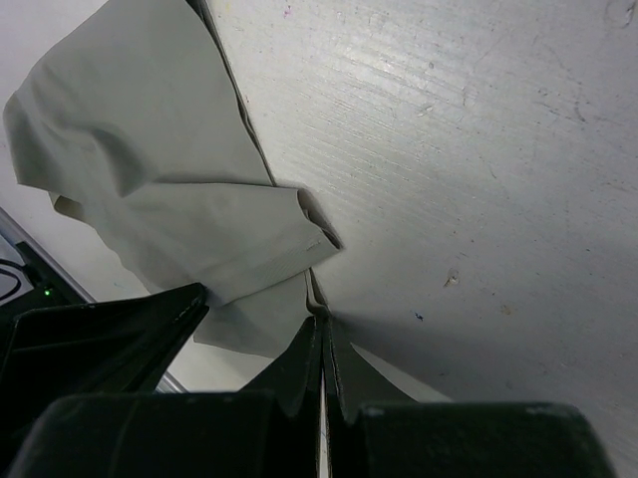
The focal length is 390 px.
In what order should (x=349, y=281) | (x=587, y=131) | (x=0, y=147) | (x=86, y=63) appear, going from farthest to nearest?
(x=0, y=147) > (x=86, y=63) > (x=349, y=281) > (x=587, y=131)

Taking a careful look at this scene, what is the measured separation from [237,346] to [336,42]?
169 millimetres

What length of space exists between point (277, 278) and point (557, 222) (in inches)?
4.00

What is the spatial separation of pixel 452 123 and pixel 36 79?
20.5cm

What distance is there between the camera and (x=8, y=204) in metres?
0.46

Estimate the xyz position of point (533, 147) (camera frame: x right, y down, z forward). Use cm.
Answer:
(4.1, -1.9, 7.7)

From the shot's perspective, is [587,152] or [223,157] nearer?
[587,152]

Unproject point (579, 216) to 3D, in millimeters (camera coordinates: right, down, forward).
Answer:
(51, -6, 78)

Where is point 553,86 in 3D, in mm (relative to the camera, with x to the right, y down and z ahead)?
(41, -29, 70)

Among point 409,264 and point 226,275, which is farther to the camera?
point 226,275

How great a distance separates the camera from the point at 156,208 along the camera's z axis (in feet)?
0.58

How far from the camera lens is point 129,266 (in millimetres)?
254

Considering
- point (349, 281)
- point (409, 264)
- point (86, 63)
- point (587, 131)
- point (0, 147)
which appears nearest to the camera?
point (587, 131)

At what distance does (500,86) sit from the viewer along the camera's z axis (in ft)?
0.25

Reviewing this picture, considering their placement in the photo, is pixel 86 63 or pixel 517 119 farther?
pixel 86 63

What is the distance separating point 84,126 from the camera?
0.18 m

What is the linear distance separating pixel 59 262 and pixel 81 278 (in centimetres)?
6.0

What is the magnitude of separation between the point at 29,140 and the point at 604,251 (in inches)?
11.47

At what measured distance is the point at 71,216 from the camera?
28.4 centimetres

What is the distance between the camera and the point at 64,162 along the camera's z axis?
23.0cm

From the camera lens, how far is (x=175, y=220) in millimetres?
173

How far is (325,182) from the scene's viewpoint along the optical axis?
11.8 cm

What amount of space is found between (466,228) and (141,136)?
0.14 m
